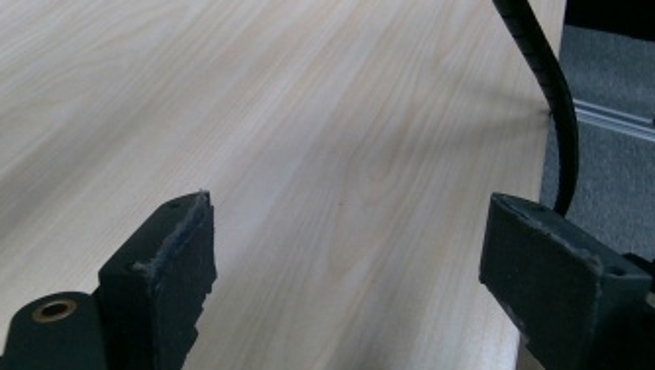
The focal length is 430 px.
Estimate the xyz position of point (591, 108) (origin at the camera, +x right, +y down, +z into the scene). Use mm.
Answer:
(731, -212, 1207)

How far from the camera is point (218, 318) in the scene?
0.150 metres

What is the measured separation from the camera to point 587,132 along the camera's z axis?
45.31 inches

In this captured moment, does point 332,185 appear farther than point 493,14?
No

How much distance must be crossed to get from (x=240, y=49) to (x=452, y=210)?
0.156m

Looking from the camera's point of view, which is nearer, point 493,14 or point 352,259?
point 352,259

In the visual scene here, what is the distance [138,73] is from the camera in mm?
236

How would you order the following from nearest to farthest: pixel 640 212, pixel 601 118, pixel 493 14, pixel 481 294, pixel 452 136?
pixel 481 294
pixel 452 136
pixel 493 14
pixel 640 212
pixel 601 118

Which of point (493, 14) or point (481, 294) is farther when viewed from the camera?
point (493, 14)

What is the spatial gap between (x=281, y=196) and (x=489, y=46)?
173mm

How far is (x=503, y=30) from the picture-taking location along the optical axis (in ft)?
0.925

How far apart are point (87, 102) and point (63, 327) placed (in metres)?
0.194

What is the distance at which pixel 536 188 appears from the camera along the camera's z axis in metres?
0.198

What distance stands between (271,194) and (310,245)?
31 millimetres

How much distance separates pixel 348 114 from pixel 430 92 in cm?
5.0

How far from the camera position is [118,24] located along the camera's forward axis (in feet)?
0.872

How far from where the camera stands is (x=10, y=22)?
0.861ft

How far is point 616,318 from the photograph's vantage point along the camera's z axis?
7.0 centimetres

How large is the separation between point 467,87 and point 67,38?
24.1 centimetres

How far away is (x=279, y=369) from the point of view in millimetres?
140

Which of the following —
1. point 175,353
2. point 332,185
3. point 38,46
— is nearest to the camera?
point 175,353

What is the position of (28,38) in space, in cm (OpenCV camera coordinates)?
(-18.3, -9.0, 25.2)

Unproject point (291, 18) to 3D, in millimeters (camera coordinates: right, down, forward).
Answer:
(-24, -109, 278)
